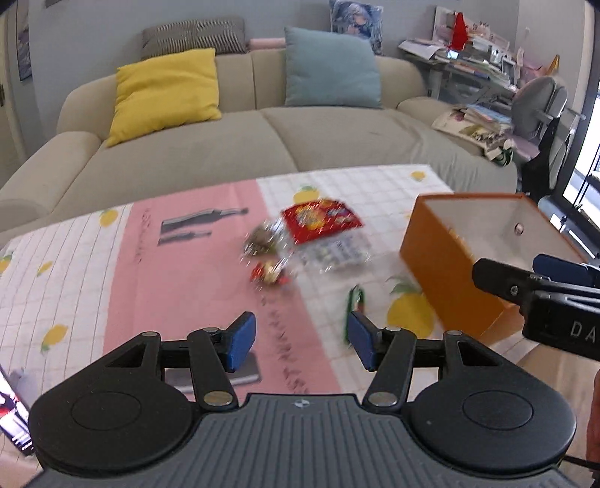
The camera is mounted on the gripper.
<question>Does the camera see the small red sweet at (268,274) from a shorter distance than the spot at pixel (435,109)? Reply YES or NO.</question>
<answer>YES</answer>
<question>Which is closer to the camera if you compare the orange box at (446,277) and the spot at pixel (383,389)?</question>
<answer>The spot at pixel (383,389)</answer>
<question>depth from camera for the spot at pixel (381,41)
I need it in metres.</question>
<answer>1.174 metres</answer>
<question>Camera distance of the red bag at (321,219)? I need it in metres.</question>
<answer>0.447 metres</answer>
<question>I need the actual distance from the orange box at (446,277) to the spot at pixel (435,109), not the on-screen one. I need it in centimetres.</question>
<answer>117.7 centimetres</answer>
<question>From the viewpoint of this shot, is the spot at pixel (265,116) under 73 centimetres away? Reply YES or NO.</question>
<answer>NO</answer>
